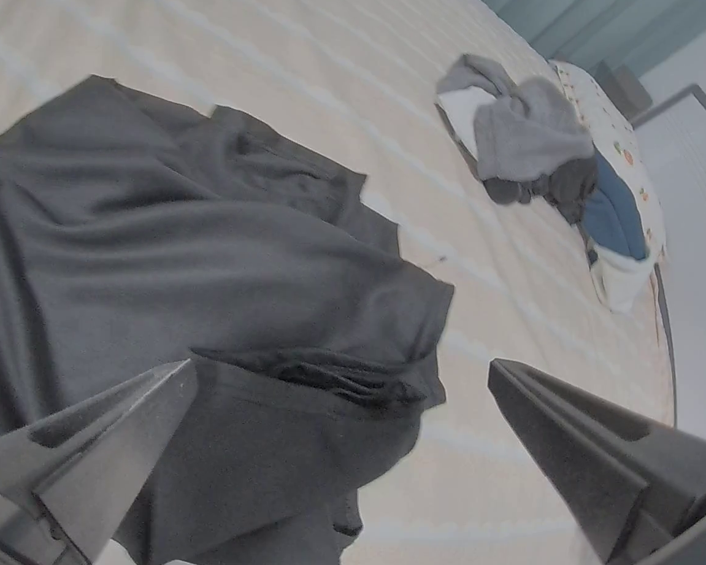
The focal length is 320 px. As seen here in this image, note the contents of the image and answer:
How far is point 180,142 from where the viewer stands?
0.523 feet

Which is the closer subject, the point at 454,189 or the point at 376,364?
the point at 376,364

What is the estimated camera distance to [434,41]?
0.426 m

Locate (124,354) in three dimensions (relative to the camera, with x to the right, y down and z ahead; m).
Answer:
(-0.109, 0.040, 0.135)

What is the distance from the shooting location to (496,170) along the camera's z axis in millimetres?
327

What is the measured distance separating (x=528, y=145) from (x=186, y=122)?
0.337m

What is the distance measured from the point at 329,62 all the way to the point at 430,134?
0.456 ft

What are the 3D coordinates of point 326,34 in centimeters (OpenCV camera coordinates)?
(-2.8, -27.7, 28.8)

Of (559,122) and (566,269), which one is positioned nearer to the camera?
(559,122)

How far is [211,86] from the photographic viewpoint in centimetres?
20.4

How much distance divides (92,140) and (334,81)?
22.7 cm

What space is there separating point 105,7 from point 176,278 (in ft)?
0.850

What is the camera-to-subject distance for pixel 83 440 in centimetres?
5.3

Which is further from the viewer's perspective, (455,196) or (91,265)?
(455,196)

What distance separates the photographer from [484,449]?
0.261 m

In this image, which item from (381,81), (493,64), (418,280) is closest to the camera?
(418,280)

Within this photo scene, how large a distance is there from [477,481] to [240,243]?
266mm

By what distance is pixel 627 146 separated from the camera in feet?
2.210

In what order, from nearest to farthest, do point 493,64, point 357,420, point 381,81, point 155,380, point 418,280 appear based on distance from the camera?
point 155,380, point 357,420, point 418,280, point 381,81, point 493,64

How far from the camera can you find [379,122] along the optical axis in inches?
11.44

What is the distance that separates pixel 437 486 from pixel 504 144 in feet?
1.083

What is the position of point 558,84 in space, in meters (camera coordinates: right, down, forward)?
(0.704, -0.619, 0.817)

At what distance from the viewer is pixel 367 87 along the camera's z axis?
0.974 feet
